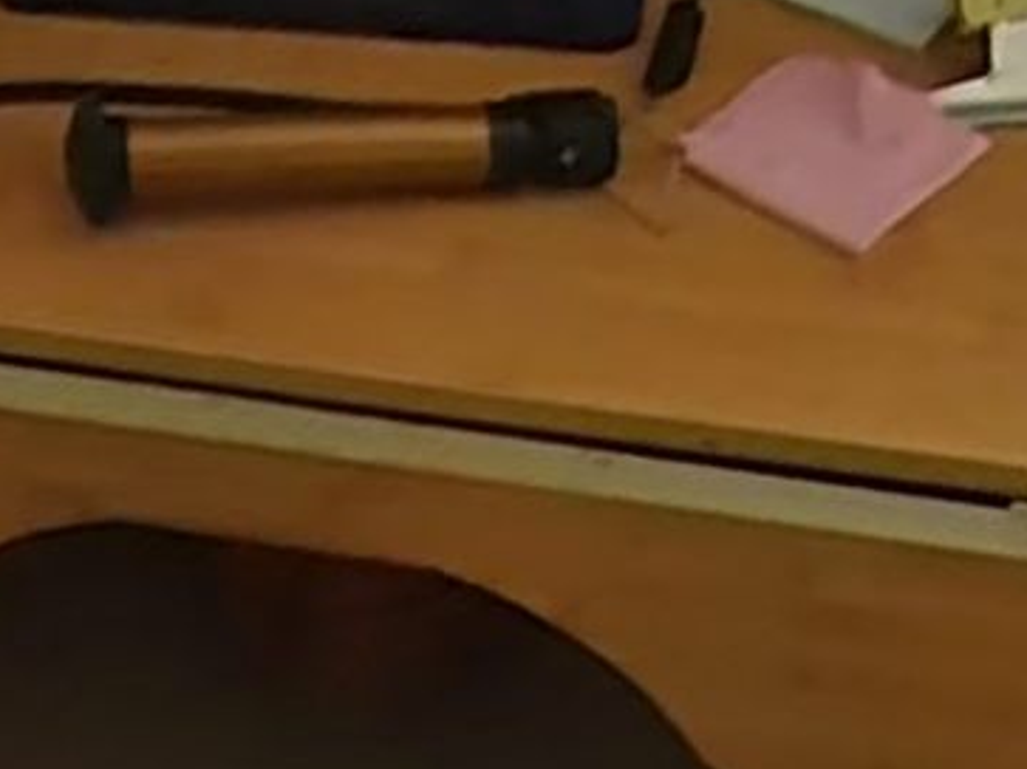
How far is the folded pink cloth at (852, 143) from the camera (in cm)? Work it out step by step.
Endpoints: (679, 147), (987, 139)
Real size ≈ 11.1 cm
Size in pixels = √((987 − 679)² + (147 − 139)²) = 308 px
Focal length ≈ 2040 px
Depth = focal length × real size / size in pixels = 2040 × 11.1 / 308 = 73.5 cm
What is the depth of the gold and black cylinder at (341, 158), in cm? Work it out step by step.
Endpoints: (61, 165), (621, 154)
Real size ≈ 19.7 cm
Size in pixels = √((621 − 61)² + (165 − 154)²) = 560 px
Depth = focal length × real size / size in pixels = 2040 × 19.7 / 560 = 71.8 cm
